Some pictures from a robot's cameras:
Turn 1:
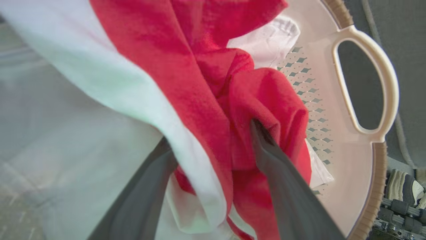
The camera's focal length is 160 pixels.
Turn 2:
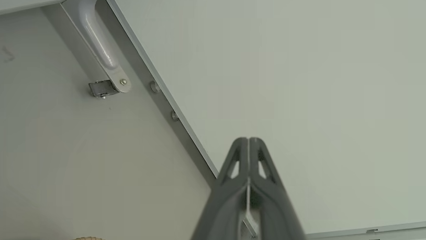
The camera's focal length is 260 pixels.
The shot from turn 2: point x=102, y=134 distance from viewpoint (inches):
24
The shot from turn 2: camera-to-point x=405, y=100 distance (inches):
21
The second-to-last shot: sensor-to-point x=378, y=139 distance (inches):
6
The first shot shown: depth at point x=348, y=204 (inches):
6
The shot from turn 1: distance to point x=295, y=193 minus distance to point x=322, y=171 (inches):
-5
